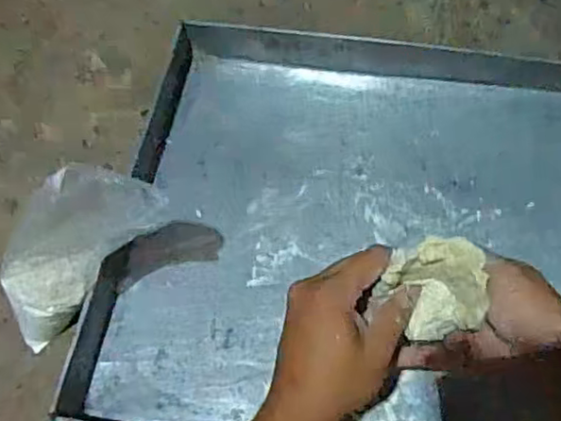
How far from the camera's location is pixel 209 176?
2.110 feet

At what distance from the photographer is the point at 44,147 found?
0.693 metres

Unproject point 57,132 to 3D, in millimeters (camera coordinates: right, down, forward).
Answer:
(-238, -83, 700)

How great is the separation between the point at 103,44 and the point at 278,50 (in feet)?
0.677

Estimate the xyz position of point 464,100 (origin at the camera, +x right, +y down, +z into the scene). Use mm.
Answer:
(195, -116, 659)

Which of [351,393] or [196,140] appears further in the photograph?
[196,140]

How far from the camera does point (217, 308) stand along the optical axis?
59.0 centimetres

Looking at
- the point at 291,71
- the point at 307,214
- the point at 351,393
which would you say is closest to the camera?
the point at 351,393

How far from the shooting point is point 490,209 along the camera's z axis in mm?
611

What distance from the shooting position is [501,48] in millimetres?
686

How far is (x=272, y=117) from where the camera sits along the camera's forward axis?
67.1 cm

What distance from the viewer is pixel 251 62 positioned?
688 mm

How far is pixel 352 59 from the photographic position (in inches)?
26.95

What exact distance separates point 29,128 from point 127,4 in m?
0.185

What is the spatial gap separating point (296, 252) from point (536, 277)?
251mm

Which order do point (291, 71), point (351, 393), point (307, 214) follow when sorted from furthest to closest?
point (291, 71) > point (307, 214) > point (351, 393)

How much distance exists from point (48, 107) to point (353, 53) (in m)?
0.339

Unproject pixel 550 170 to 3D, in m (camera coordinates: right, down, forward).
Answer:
(0.271, -0.040, 0.621)

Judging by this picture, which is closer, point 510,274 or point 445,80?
point 510,274

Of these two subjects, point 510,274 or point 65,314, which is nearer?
point 510,274

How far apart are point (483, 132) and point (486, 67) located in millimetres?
82

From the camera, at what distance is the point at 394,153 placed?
642 millimetres

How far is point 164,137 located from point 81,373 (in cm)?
24.4
